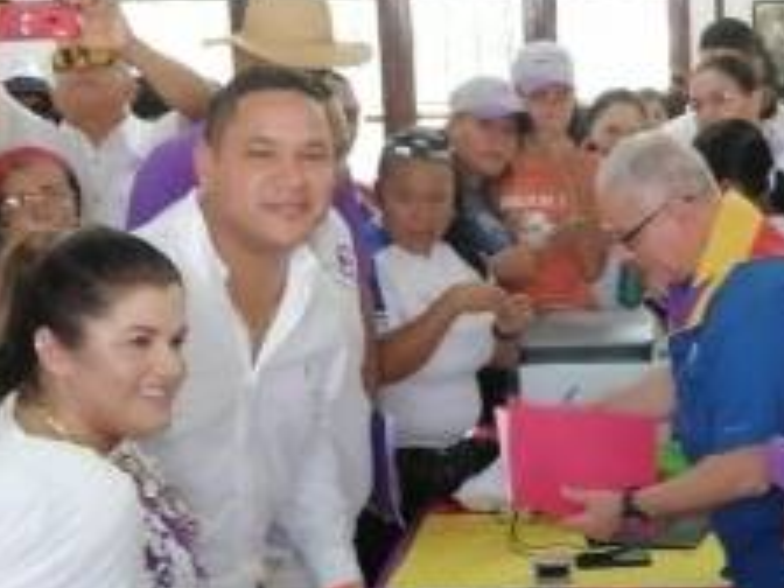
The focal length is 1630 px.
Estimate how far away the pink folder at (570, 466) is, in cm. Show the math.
Endpoints: (503, 458), (659, 458)
Actual span ~ 26.9 cm
Span in pixels = 659 - 503 = 156 px
Depth = focal length * actual span / span in pixels = 1630 * 26.9 / 156 = 281.1 cm
